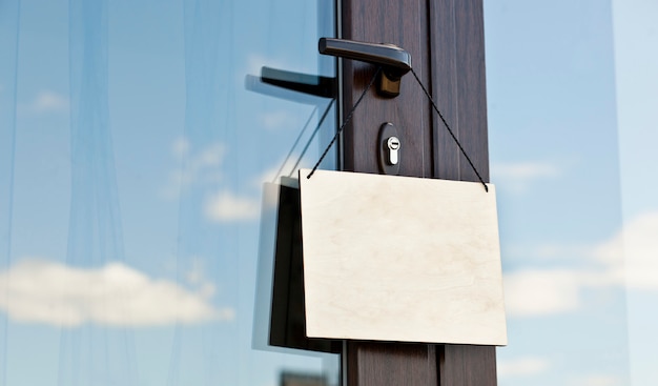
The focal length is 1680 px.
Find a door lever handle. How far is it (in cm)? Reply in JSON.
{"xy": [372, 56], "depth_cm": 234.8}
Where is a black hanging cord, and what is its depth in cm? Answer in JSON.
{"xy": [450, 129], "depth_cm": 243.6}
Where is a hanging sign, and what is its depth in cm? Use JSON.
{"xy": [401, 260], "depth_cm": 231.2}
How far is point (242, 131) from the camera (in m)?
2.358
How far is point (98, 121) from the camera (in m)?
2.291
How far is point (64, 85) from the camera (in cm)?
228.5
